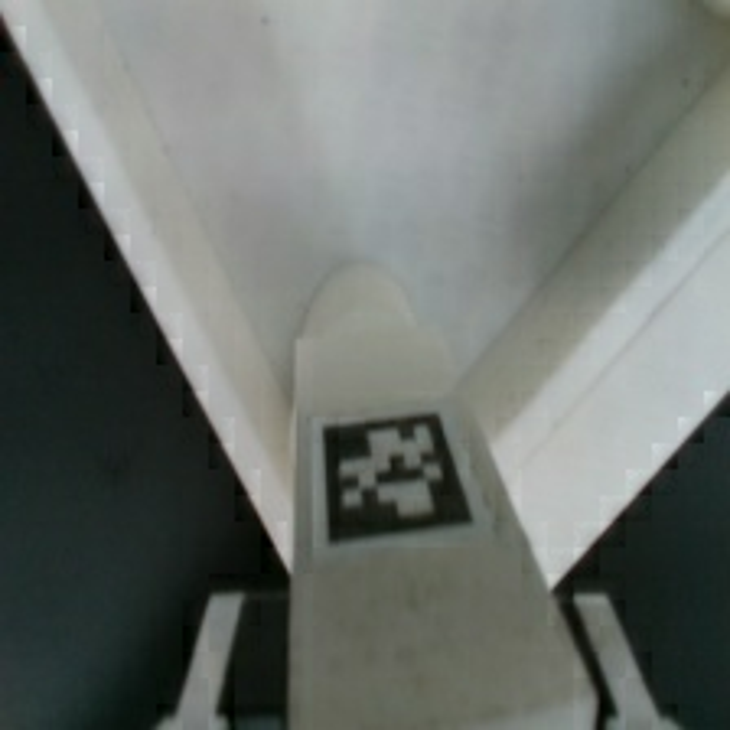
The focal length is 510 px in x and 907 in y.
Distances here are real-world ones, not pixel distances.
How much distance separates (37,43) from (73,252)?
0.132 ft

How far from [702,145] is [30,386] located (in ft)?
0.566

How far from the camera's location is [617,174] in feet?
0.445

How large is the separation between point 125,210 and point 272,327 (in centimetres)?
4.2

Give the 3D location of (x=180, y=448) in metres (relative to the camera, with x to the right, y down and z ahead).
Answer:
(-0.052, 0.014, 0.143)

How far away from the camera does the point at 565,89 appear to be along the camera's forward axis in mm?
131

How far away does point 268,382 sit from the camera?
0.133 meters

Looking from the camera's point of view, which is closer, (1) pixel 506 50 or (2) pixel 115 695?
(1) pixel 506 50

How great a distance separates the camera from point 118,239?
0.103 m

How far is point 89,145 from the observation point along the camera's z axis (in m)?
0.100

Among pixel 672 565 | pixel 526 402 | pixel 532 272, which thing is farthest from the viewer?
pixel 672 565

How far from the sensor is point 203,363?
0.109 metres

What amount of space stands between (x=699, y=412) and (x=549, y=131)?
0.052 meters

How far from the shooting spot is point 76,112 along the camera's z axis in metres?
0.099

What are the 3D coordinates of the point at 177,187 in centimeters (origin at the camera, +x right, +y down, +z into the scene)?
(-4.7, -2.3, 12.5)

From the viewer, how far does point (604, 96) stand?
13.2 cm

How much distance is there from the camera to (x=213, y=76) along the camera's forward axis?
0.408ft

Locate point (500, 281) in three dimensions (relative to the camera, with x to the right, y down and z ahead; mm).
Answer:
(35, -12, 139)

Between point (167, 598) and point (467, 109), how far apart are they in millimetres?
114

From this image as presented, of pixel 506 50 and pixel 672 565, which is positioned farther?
pixel 672 565

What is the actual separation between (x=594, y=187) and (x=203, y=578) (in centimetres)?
12.5

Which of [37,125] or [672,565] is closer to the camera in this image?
[37,125]

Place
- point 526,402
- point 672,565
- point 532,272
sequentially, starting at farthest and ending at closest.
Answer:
point 672,565 → point 532,272 → point 526,402
